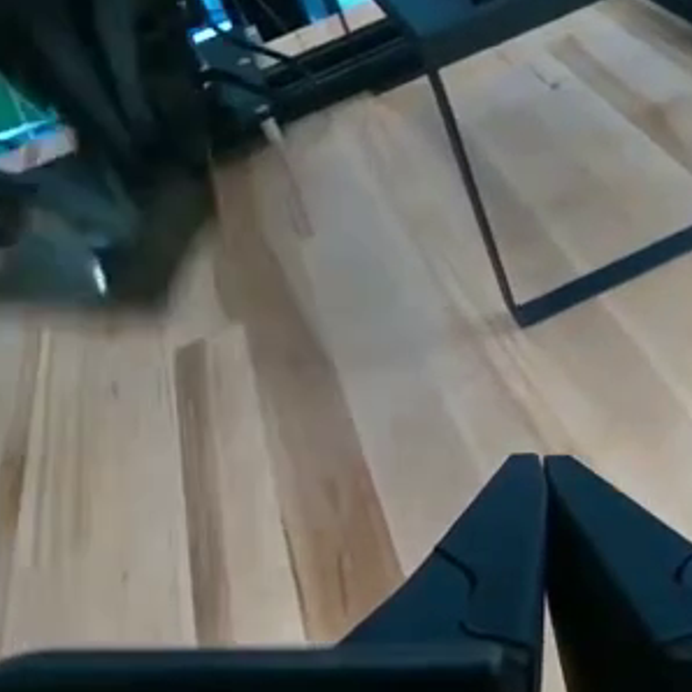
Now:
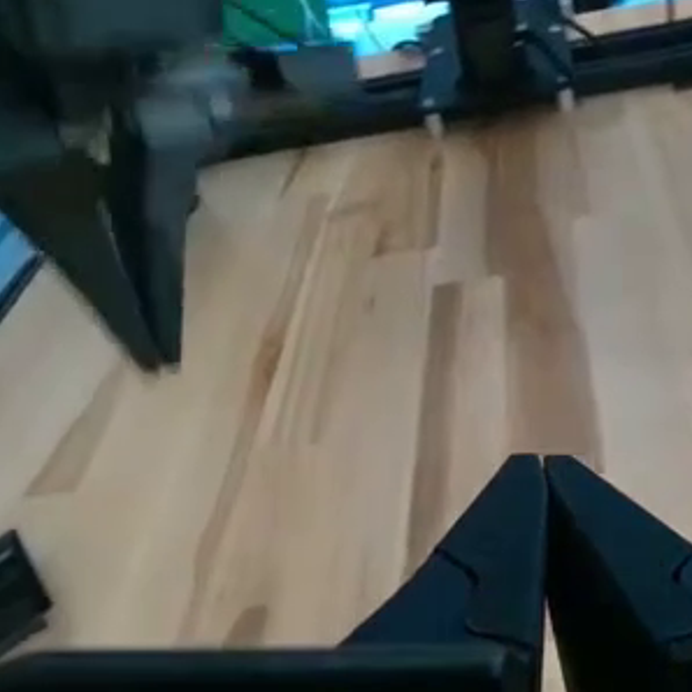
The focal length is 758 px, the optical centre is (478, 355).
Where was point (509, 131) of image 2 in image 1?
[225, 174]
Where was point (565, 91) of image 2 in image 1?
[268, 121]
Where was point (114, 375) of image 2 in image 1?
out of view
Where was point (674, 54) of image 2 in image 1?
[362, 61]
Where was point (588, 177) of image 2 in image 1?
[308, 200]
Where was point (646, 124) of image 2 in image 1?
[353, 133]
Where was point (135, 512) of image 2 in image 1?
out of view
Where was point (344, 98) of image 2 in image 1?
[41, 181]
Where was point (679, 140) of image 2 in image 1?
[386, 143]
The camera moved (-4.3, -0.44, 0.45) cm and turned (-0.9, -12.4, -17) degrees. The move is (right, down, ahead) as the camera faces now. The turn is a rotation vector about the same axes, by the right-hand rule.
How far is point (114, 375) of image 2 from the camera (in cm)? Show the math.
Same point in image 1: out of view, so can't triangulate
Depth ≈ 45.2 cm
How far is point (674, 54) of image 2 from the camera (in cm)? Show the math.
Same point in image 1: (362, 61)
Lens distortion: small
Without the rotation = (362, 61) rotated by (0.9, 12.4, 17) degrees = (618, 50)
Disparity in x = 618 - 674 = -56 px
Pixels from centre = 618 - 478 = 140 px
Depth = (focal length · move right - pixels from centre · move ahead) / disparity = (758 · (-4.3) - 140 · 0.45) / (-56) = (-3259.4 - 63) / (-56) = -3322.4 / (-56) = 59.3 cm
